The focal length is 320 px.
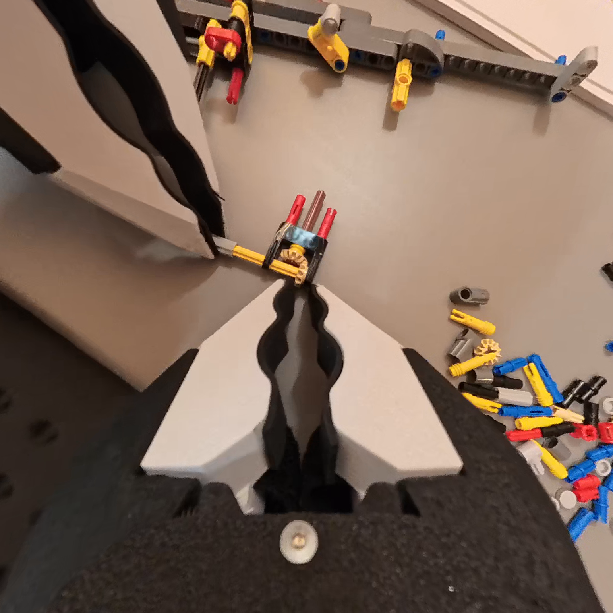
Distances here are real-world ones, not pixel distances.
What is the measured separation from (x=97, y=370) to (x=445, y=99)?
216mm

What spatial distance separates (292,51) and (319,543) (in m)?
0.210

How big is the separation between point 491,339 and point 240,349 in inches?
5.00

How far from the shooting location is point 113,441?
6.7 cm

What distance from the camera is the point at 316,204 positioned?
157 mm

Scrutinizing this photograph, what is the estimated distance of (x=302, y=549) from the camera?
5.1cm

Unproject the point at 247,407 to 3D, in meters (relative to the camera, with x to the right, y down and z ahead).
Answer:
(-0.014, 0.025, 0.076)

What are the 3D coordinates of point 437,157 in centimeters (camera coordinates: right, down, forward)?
(6.8, -7.7, 17.0)

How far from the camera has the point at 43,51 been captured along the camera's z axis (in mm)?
83

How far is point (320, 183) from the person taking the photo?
0.164 m

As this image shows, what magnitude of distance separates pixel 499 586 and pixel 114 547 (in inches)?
2.32

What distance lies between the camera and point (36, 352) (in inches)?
5.07

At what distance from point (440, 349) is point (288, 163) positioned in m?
0.119

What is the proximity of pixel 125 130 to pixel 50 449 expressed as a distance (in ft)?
0.412

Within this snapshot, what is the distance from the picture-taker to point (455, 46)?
16.9cm

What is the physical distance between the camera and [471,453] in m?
0.065

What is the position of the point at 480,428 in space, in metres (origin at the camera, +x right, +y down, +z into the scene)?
(0.039, 0.028, 0.071)

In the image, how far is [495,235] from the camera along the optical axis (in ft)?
0.543
